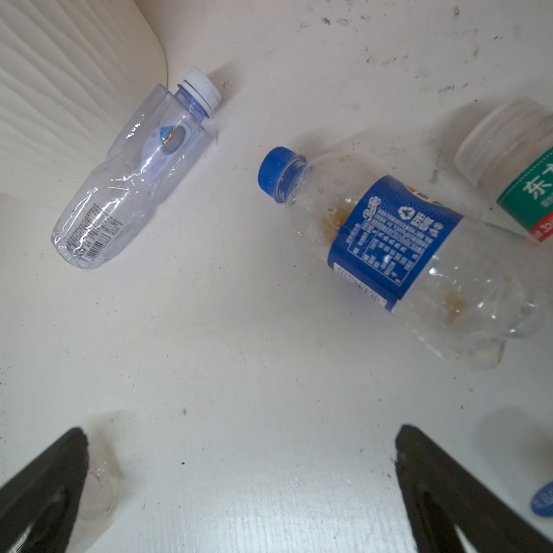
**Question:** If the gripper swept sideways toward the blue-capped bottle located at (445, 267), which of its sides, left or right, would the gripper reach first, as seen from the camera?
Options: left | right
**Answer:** left

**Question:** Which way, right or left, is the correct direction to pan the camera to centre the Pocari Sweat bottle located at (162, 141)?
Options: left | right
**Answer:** left

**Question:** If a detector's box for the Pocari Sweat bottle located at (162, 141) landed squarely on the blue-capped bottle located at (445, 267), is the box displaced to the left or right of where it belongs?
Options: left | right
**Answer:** right

